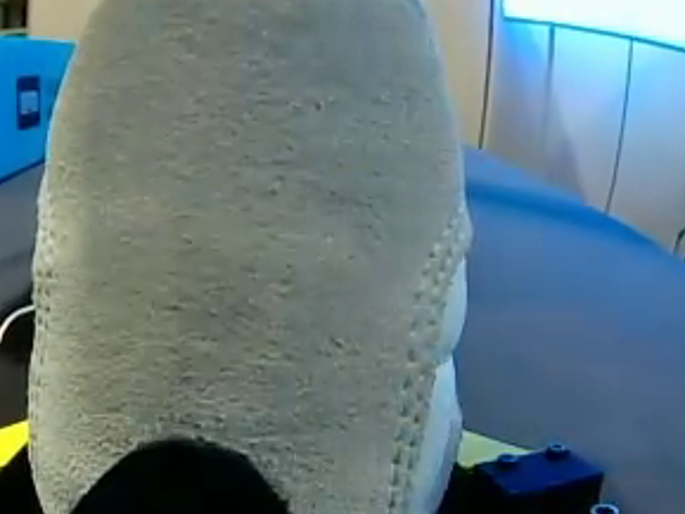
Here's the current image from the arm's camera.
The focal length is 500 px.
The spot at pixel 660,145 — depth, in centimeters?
224.1 centimeters
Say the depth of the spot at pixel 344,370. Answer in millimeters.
58 millimeters
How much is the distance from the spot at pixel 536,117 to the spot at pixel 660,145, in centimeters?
87.2 centimeters
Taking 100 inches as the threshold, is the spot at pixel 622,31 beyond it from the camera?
no
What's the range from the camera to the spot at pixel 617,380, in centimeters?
20.4 centimeters
